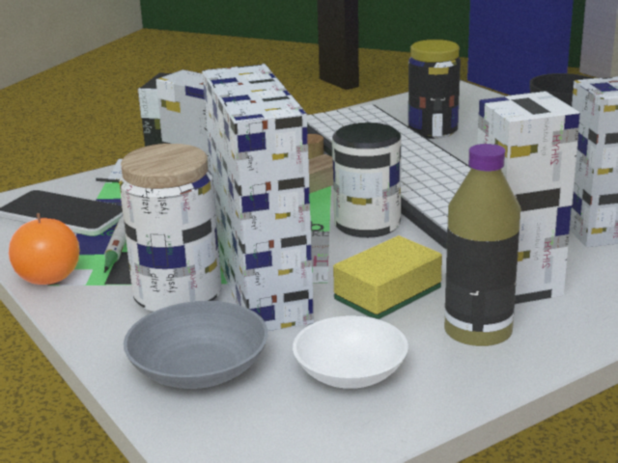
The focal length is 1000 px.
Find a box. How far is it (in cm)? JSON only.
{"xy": [261, 193], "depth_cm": 85.5}
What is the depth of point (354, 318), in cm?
88.1
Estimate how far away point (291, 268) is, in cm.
89.4
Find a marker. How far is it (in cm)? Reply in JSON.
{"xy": [115, 245], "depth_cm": 105.3}
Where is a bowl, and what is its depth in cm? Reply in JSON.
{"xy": [350, 350], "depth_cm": 87.4}
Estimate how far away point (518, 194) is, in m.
0.90
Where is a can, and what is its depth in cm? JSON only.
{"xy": [367, 179], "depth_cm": 105.1}
